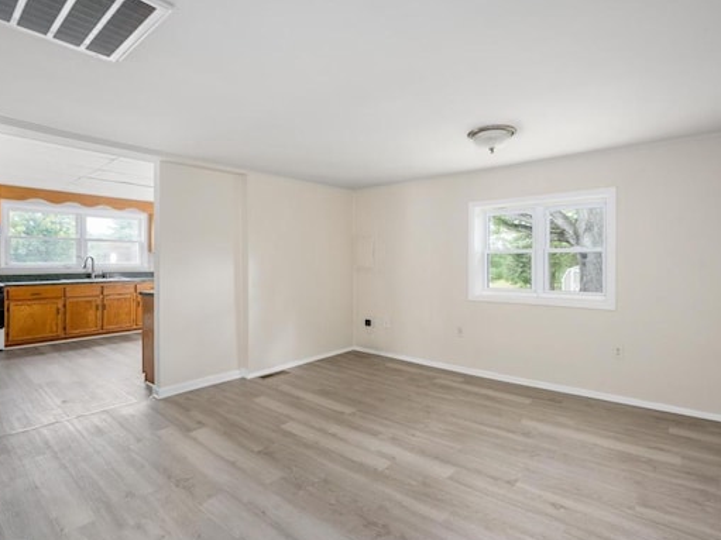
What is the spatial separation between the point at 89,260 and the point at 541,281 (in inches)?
295

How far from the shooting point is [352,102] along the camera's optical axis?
8.31ft

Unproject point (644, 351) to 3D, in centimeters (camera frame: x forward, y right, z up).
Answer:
(326, 258, -75)

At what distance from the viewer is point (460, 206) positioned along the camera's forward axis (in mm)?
4511

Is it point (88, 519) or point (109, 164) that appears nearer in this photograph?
point (88, 519)

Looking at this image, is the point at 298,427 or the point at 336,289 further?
the point at 336,289

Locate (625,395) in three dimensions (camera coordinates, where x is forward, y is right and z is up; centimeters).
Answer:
(336, 249, -118)

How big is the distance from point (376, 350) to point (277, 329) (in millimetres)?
1480

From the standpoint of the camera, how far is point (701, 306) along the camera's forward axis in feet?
9.83

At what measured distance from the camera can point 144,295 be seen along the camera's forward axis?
427 centimetres

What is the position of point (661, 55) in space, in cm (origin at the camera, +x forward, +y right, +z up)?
(184, 154, 110)

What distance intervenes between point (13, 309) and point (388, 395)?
5.85 metres

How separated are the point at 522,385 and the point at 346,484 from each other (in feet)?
8.15

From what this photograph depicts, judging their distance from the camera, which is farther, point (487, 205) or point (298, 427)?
point (487, 205)

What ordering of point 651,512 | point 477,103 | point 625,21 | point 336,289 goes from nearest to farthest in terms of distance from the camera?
1. point 625,21
2. point 651,512
3. point 477,103
4. point 336,289

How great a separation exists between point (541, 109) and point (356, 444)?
274 cm

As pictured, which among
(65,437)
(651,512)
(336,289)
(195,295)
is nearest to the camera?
(651,512)

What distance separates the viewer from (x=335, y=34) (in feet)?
5.85

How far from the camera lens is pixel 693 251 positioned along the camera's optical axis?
303 cm

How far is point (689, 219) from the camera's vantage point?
304 cm

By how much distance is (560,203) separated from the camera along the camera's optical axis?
3793 millimetres

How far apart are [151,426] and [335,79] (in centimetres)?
301

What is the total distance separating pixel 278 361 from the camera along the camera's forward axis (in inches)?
187
